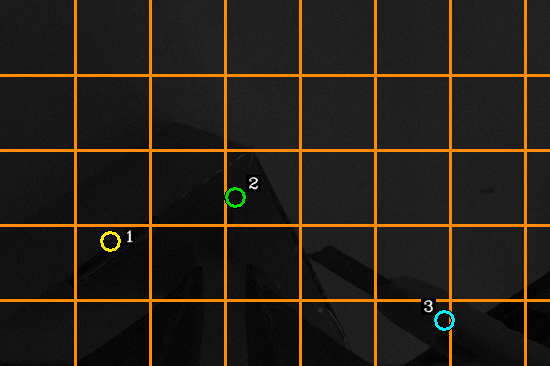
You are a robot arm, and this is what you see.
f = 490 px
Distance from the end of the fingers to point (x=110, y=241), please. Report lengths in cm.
3.4 cm
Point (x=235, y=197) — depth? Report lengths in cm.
14.9 cm
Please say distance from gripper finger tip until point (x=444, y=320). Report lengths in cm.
6.6 cm
